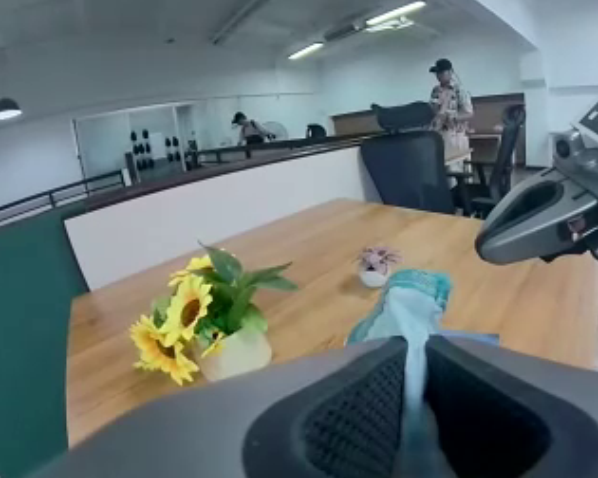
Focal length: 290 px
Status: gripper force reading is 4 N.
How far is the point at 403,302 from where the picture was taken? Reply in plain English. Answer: As far as I can tell, the point at 403,302 is 4.5 inches from the camera.
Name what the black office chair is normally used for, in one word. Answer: Sitting
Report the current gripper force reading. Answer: 4 N
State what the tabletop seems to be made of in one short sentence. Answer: The tabletop seems to be made of wood.
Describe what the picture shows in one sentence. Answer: A gripper holds a light blue cloth-like item over a wooden table with potted flowers, while people stand in the office-like room behind it.
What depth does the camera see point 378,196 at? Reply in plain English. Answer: In this image, the depth of point 378,196 is roughly 54.8 inches.
